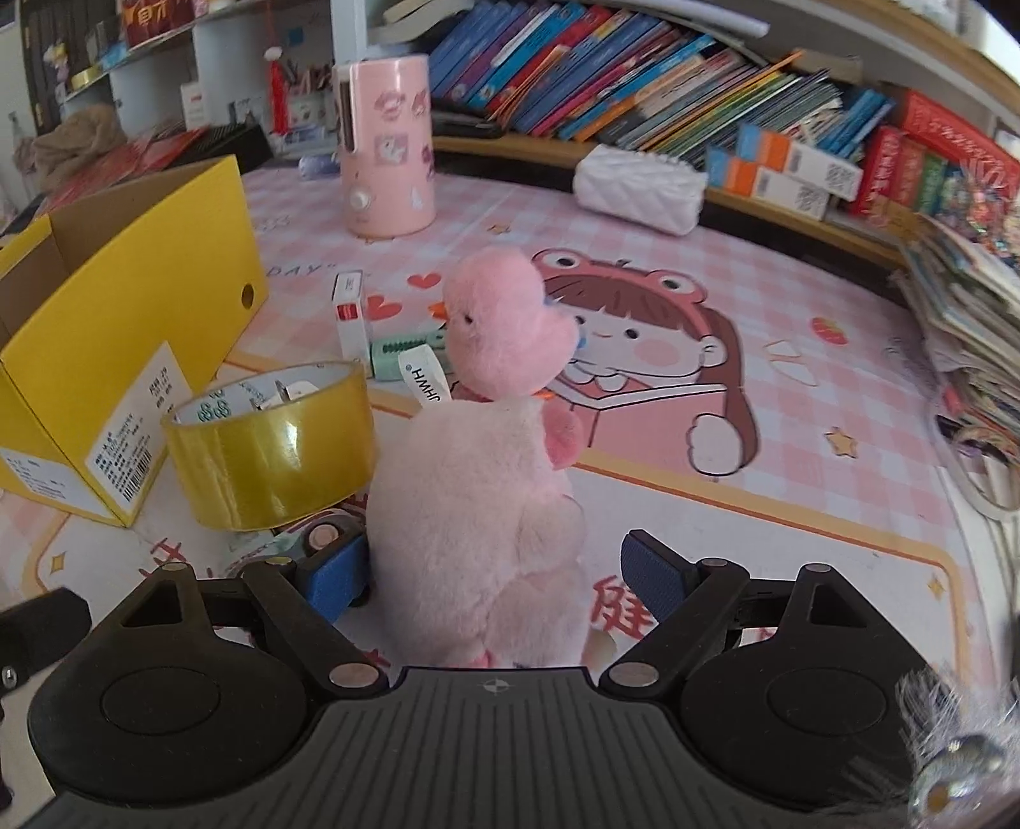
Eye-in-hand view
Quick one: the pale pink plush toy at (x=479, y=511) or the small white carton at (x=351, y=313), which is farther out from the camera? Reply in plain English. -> I'd go with the small white carton.
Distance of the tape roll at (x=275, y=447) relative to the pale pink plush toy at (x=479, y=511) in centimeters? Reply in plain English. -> It comes to 7.5 cm.
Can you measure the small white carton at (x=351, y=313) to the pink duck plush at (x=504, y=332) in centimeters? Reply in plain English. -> About 8.3 cm.
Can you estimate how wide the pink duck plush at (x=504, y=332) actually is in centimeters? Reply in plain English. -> About 5.3 cm across.
